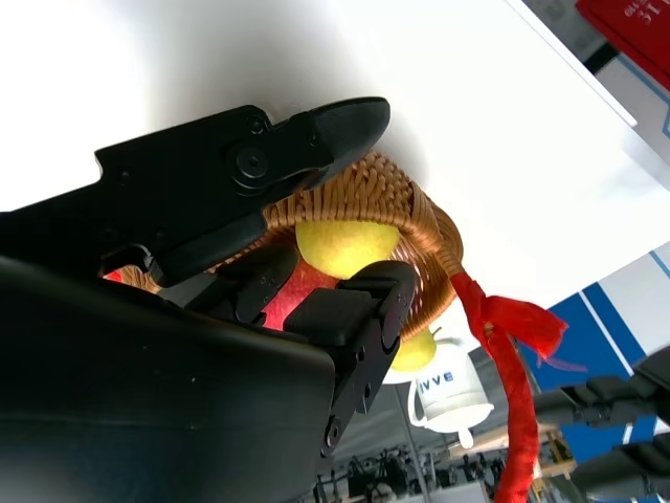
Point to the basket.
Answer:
[419,210]

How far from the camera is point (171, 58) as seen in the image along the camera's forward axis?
0.633 feet

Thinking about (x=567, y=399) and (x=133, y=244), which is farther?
(x=567, y=399)

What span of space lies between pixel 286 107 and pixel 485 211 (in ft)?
0.688

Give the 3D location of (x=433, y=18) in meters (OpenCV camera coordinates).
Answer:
(0.048, -0.117, 0.204)

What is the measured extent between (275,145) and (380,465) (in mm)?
2904

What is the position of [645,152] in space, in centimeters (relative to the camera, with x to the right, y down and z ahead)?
(25.4, -8.4, 33.7)

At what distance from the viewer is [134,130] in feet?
0.725

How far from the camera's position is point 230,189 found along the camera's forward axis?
0.261 feet

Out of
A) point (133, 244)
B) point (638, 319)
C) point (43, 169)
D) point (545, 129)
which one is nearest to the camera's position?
point (133, 244)

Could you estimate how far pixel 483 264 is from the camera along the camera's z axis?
44.9 cm

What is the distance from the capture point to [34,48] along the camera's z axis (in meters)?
0.177

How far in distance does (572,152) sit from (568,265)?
0.760 feet

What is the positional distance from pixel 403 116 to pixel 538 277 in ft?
1.150

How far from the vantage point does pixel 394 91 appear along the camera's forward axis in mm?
236

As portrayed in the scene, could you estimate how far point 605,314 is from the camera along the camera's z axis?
89.6 centimetres

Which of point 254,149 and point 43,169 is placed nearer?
point 254,149

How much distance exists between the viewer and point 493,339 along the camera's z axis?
155 mm
